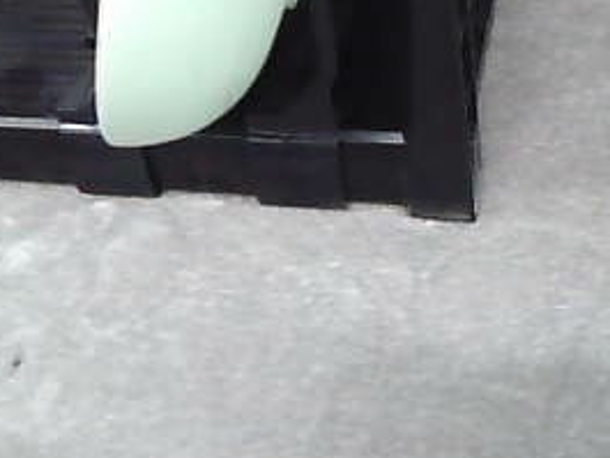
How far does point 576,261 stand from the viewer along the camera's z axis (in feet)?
0.801

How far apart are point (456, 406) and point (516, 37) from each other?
4.22 inches

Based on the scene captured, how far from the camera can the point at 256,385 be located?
0.788 ft

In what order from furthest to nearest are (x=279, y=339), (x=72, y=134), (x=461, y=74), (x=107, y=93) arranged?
(x=72, y=134) → (x=279, y=339) → (x=461, y=74) → (x=107, y=93)

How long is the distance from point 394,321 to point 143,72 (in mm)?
91

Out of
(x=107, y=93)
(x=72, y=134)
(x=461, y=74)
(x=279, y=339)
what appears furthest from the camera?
(x=72, y=134)

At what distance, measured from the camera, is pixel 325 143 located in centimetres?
24.9

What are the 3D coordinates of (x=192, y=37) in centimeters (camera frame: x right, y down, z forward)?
(-1.9, -3.2, 17.9)

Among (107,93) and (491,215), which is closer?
(107,93)

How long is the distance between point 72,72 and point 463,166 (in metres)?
0.125

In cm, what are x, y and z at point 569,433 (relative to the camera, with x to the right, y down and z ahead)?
(5.6, 4.3, 22.1)

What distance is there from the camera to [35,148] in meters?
0.276

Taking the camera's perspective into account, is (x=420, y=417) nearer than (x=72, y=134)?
Yes

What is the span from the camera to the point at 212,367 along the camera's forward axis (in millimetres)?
245

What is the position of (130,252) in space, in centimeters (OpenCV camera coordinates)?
(-4.5, 0.6, 26.9)

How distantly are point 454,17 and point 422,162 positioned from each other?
0.044 m

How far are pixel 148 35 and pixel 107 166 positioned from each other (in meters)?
0.104

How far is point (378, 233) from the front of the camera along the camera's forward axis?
0.258 meters

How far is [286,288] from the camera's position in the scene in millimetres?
254

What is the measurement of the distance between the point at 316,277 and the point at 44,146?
8.1 centimetres

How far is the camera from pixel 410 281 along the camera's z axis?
24.9 centimetres

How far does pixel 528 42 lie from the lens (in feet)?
0.931

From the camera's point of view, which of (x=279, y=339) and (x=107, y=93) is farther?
(x=279, y=339)
